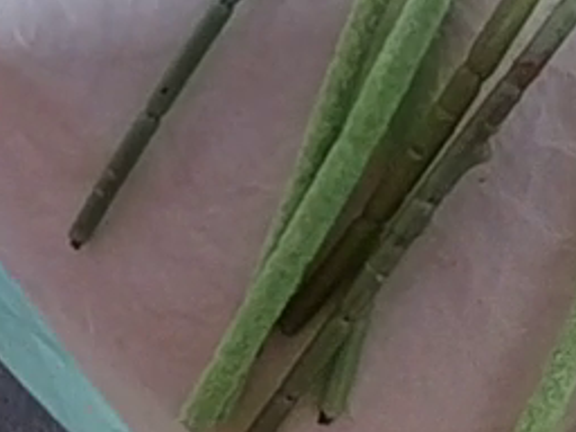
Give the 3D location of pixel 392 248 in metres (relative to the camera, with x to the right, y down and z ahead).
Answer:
(0.020, 0.006, 0.147)

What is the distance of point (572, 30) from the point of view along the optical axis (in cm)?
13.2

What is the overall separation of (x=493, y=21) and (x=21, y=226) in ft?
0.412

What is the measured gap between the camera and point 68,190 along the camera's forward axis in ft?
0.597

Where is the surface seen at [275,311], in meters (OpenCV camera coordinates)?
(-0.002, 0.020, 0.157)

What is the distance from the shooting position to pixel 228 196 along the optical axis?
0.163 meters

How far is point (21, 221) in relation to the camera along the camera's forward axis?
7.44 inches

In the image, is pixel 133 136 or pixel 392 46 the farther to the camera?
pixel 133 136

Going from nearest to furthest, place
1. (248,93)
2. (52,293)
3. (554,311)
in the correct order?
(554,311) → (248,93) → (52,293)

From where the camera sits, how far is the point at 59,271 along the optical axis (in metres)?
0.183

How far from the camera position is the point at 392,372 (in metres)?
0.148

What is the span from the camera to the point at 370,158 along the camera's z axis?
0.147m

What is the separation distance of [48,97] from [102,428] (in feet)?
0.274

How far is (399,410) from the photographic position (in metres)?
0.147

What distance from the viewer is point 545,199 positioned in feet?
0.444

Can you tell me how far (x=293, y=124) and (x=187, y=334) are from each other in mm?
52

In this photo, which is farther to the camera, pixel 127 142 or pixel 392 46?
pixel 127 142

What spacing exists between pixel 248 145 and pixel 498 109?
0.053 m

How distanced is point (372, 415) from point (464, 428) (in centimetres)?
1.9

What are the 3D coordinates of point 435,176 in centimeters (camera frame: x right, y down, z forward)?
(2.8, -0.7, 14.3)

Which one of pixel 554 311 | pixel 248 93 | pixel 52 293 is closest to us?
pixel 554 311

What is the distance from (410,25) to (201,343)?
0.081 meters

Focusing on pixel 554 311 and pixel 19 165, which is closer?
pixel 554 311
